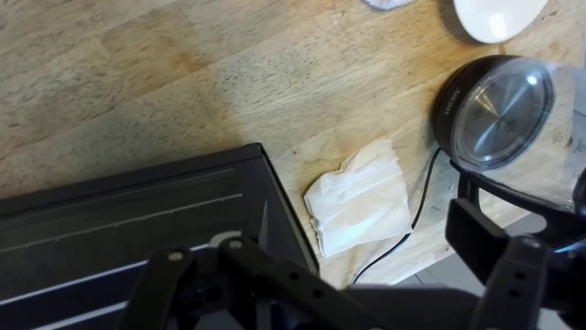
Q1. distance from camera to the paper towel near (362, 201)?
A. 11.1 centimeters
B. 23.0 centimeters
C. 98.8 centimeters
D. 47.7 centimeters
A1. D

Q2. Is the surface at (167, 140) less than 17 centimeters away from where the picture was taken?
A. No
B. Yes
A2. A

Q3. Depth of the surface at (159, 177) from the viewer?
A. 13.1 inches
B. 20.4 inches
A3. A

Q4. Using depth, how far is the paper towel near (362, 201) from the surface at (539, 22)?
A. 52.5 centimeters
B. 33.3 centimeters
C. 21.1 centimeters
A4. B

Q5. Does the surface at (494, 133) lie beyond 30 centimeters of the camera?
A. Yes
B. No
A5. A

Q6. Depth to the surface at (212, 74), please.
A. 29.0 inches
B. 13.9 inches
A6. B

